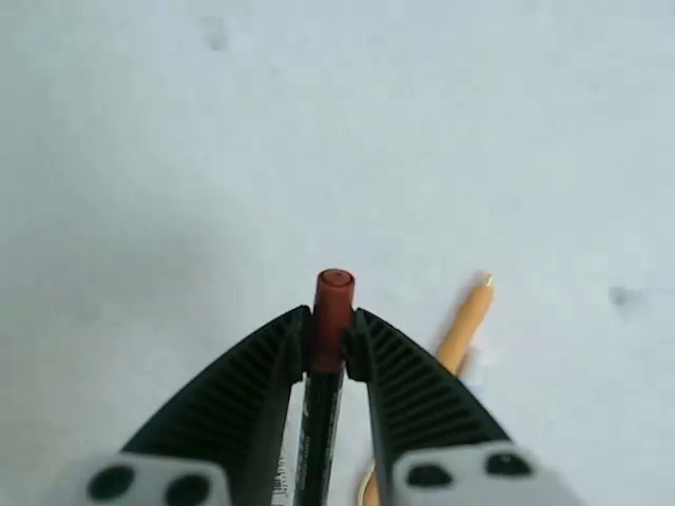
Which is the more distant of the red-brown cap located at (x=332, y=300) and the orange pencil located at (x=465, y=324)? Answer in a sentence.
The orange pencil is the more distant one.
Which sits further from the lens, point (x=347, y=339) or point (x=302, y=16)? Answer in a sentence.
Point (x=302, y=16) is deeper.
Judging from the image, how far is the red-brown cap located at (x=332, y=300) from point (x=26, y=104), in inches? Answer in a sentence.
It comes to 7.5 inches.
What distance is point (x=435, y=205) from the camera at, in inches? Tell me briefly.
Around 8.8 inches.
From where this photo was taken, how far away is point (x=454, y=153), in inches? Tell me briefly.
Close to 8.6 inches.
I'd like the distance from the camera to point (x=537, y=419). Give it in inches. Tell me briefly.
9.2 inches or so.
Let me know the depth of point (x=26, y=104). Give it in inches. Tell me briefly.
8.7 inches, roughly.
